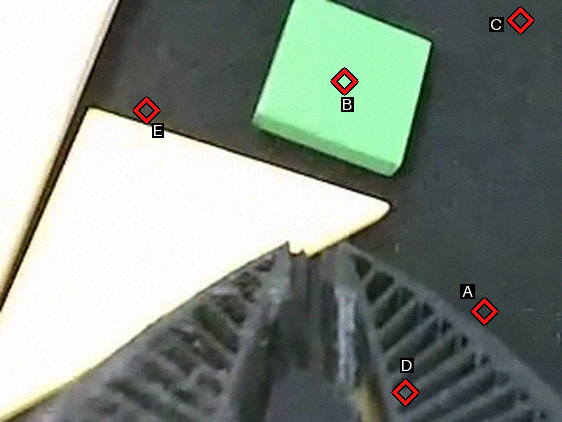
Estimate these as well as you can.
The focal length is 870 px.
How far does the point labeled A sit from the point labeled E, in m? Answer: 0.087m.
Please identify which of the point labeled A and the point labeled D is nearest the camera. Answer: The point labeled D.
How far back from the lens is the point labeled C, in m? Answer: 0.216m.
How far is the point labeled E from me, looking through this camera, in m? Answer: 0.194m.
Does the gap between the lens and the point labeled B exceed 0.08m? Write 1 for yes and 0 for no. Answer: 1
